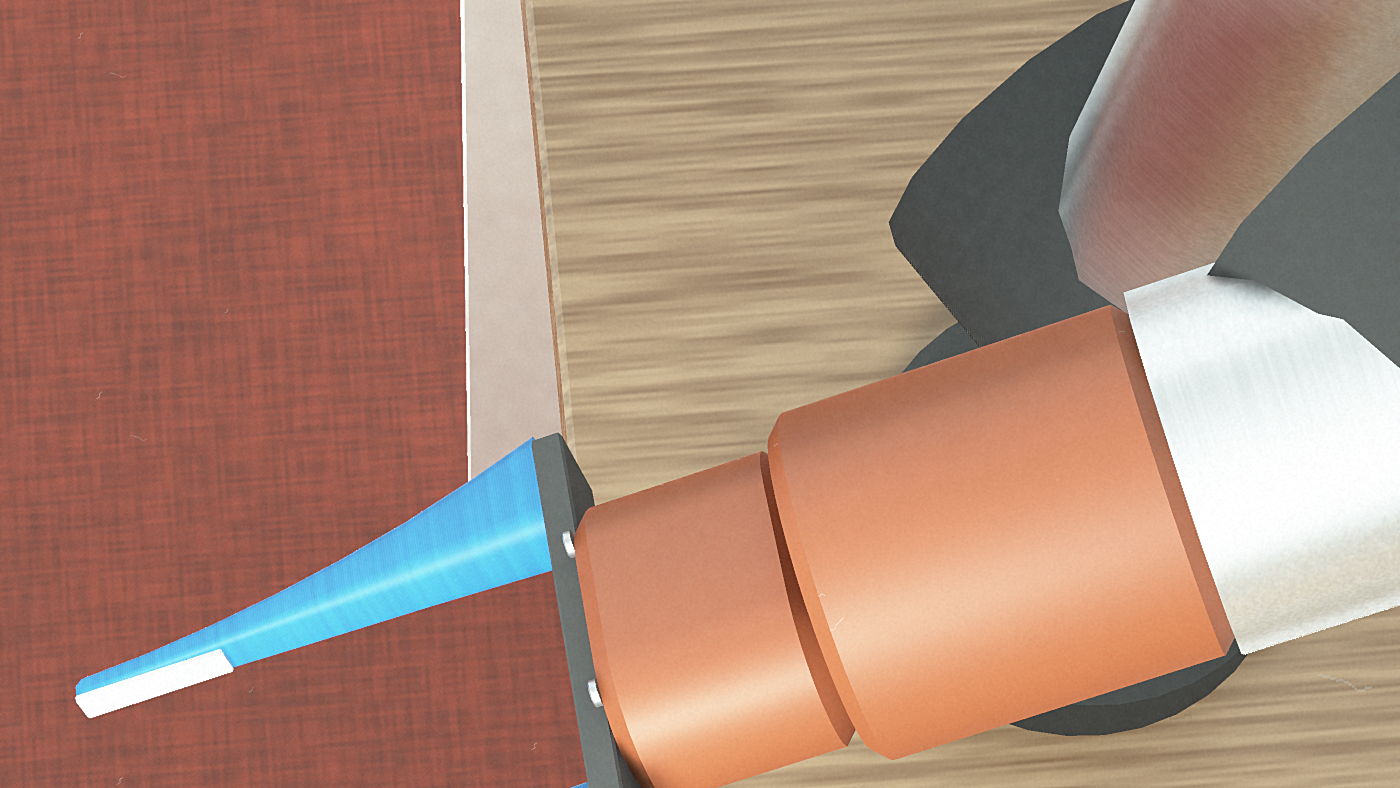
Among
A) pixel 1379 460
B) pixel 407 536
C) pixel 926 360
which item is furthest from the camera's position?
pixel 926 360

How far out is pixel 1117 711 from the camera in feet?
3.515

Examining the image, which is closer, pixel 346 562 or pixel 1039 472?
pixel 1039 472

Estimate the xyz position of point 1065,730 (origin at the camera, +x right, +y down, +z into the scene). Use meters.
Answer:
(0.095, 0.088, 1.086)

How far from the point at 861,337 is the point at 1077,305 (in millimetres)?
221

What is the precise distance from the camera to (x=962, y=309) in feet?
3.097

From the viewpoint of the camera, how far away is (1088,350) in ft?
2.343

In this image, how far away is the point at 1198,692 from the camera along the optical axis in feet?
3.557

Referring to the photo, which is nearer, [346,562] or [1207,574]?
[1207,574]

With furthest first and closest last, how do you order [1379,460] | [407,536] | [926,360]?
[926,360], [407,536], [1379,460]

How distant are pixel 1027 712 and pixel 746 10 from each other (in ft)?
1.551

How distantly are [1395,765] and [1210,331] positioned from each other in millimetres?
415

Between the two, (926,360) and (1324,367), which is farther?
(926,360)

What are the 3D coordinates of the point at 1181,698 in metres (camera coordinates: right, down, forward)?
(0.125, 0.079, 1.079)

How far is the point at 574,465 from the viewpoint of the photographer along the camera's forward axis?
0.773 m

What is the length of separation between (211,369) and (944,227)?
1016mm

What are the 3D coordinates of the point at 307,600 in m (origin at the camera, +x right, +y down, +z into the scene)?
(-0.073, 0.038, 0.769)

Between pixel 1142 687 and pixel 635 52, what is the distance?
23.6 centimetres

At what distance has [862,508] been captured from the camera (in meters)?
0.709

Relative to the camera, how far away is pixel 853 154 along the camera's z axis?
115.3 cm

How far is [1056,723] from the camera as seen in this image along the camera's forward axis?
1.081 meters

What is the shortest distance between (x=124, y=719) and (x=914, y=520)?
3.885 ft

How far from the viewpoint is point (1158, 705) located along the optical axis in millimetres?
1076
